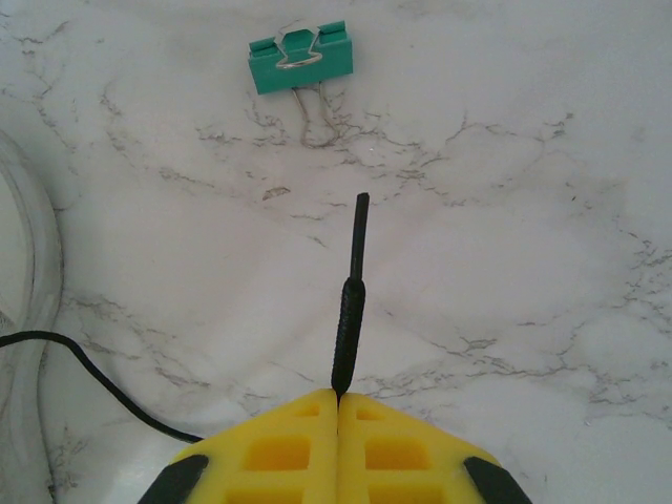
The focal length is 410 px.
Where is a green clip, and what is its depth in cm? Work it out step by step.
Position in the image: (299, 58)
Opposite edges: (251, 70), (351, 45)
Size in pixels = sqrt((351 - 251)^2 + (70 - 45)^2) = 103 px
True size: about 5.0 cm
Distance from the camera = focal length * true size / size in pixels = 410 * 5.0 / 103 = 19.9 cm
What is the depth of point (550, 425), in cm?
20.9
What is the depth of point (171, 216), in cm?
21.7
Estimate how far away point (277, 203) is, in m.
0.22
